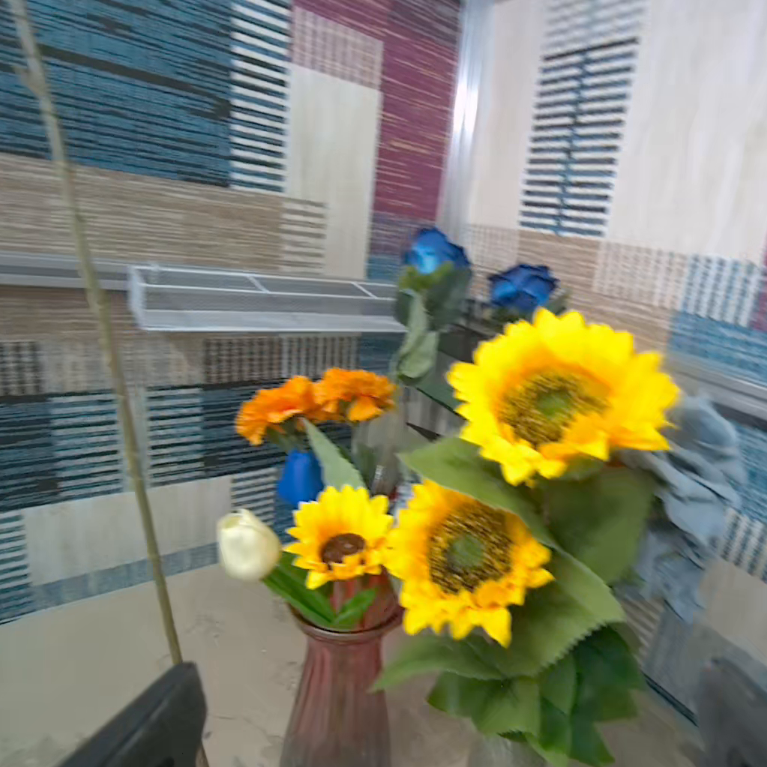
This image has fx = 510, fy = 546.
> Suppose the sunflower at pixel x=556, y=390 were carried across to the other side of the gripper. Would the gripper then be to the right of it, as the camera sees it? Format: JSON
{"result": "yes"}
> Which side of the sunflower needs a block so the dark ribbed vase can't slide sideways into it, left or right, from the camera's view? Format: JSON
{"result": "left"}
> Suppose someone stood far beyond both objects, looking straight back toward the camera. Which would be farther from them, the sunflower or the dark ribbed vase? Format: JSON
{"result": "the sunflower"}
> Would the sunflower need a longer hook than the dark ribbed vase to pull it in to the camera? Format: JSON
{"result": "no"}
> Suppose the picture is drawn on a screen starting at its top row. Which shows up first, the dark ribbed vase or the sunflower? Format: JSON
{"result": "the sunflower"}
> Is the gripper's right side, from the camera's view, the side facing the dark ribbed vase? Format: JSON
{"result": "no"}
